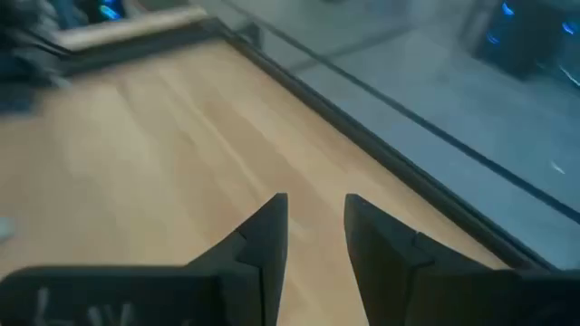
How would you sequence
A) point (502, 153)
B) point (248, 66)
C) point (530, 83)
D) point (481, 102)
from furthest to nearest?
point (530, 83)
point (481, 102)
point (502, 153)
point (248, 66)

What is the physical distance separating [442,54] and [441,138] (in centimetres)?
108.4

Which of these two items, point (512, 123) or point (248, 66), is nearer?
point (248, 66)

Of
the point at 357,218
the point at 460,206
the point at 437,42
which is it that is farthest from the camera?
the point at 437,42

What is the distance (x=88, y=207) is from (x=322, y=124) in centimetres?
32.6

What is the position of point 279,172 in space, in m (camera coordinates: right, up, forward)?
(-0.013, -0.015, 0.385)

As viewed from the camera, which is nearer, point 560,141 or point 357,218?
point 357,218

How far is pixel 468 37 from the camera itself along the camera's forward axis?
2.651 meters

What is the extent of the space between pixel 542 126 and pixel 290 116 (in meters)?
2.131

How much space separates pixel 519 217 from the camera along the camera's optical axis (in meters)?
1.408

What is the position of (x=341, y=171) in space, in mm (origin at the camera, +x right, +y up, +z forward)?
(69, -14, 390)

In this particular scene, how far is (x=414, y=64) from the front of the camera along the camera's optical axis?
7.716 ft

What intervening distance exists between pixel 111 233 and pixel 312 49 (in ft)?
7.986

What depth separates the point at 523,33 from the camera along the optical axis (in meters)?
2.168

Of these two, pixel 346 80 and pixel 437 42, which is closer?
pixel 346 80

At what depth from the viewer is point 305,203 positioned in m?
0.353

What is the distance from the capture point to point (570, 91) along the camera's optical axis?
83.93 inches

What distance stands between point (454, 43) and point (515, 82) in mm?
688

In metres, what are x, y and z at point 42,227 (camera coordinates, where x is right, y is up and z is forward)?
(-0.269, -0.072, 0.317)

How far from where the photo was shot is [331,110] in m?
0.455

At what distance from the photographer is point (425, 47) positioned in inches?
100.92

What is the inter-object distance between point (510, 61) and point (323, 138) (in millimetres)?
2609

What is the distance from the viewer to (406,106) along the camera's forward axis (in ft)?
6.471
